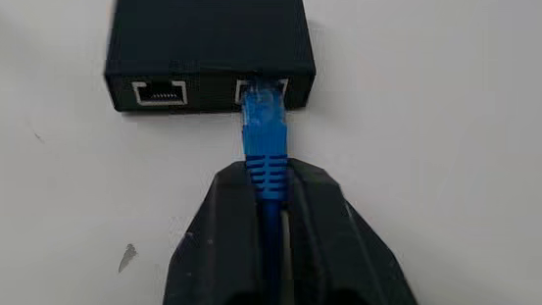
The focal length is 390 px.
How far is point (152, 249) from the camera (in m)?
0.102
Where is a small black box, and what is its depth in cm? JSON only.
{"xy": [199, 29], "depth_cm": 11.3}
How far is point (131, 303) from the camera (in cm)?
9.5
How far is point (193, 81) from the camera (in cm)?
10.8
